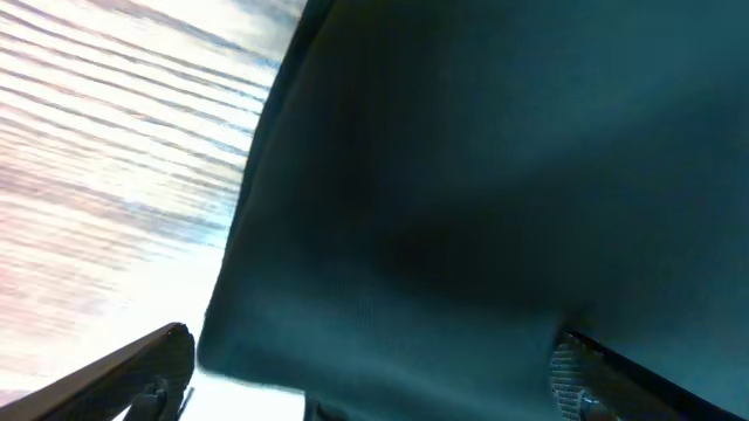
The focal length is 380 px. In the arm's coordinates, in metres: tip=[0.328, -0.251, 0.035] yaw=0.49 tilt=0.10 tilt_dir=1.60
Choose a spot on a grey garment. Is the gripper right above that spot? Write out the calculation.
Grey garment: at (495, 188)
Going straight down, the gripper lands at: (368, 271)
Offset right in the picture ~ 0.038 m
Offset up in the picture ~ 0.032 m
Picture right, in the arm's axes = (cos(yaw), sin(yaw)) = (cos(0.49), sin(0.49)) = (0.882, 0.471)
Picture up, in the arm's axes = (-sin(yaw), cos(yaw)) = (-0.471, 0.882)
Move = offset right * picture right + offset up * picture up = 0.038 * (0.882, 0.471) + 0.032 * (-0.471, 0.882) = (0.018, 0.046) m
New position = tip + move = (0.328, -0.251) + (0.018, 0.046) = (0.346, -0.205) m
Distance to move = sqrt(0.018**2 + 0.046**2) = 0.049 m
Lined up (within 0.02 m)? 0.049 >= 0.02, so no
